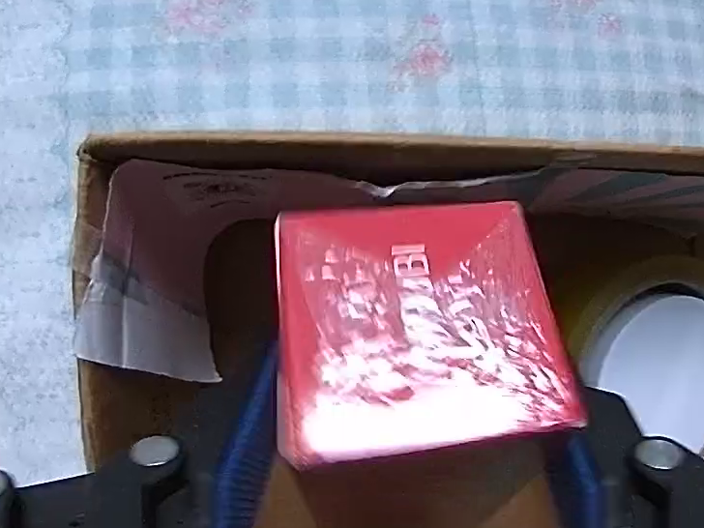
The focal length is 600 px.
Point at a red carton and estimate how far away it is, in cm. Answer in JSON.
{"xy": [420, 334], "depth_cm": 8.6}
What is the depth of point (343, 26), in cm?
22.4
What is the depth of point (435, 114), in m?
0.228
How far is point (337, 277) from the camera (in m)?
0.089
